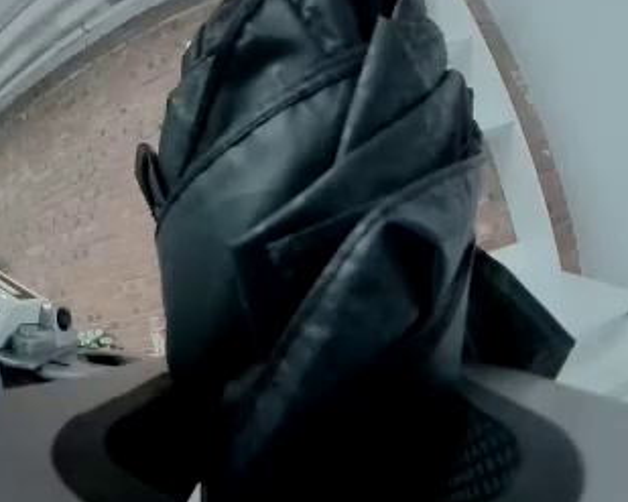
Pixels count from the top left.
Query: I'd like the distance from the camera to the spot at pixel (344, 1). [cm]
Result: 6.3 cm
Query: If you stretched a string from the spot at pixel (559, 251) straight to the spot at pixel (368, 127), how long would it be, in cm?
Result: 152.3 cm
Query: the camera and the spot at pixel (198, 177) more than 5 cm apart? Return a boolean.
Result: true
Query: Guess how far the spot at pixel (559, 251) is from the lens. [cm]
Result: 114.9 cm
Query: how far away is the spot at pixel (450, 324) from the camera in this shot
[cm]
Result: 7.5 cm
